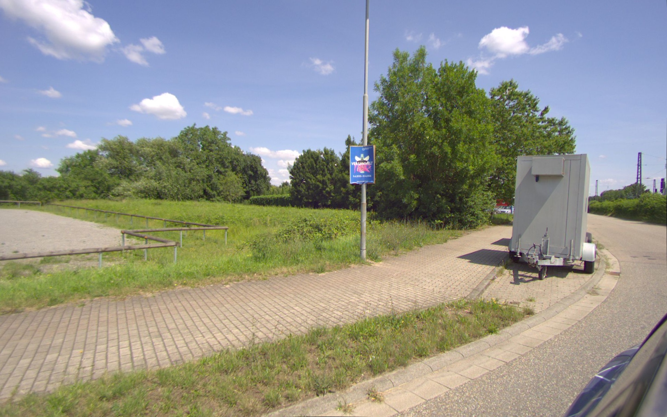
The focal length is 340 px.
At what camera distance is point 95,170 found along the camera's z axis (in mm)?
61541

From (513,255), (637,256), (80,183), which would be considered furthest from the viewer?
(80,183)

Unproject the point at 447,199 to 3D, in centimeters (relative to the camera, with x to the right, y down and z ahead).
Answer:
(614, -26, 1792)

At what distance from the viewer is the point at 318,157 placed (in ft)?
170

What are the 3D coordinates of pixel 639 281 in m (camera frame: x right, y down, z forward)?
(6.60, 1.57, 7.33)

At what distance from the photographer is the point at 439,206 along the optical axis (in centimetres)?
1794

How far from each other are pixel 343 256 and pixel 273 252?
1670mm

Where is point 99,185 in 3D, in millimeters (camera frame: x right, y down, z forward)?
(-40377, -3276, 60598)

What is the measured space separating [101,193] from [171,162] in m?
13.3

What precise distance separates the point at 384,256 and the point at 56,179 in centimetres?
6720

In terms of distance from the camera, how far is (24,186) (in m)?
52.6

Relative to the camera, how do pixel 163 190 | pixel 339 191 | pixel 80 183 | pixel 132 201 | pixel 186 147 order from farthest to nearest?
pixel 186 147 → pixel 163 190 → pixel 80 183 → pixel 132 201 → pixel 339 191

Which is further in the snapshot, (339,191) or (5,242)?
(339,191)

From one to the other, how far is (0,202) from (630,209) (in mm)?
95699

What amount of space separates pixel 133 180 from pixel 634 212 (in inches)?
3244

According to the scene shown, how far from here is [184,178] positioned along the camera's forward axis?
228 feet

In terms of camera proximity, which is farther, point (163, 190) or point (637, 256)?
point (163, 190)

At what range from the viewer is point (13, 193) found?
5233cm

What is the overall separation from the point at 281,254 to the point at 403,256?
313 cm

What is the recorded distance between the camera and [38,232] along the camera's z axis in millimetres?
20832

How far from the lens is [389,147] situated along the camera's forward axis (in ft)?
60.0

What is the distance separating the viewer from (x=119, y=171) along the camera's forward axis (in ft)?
231
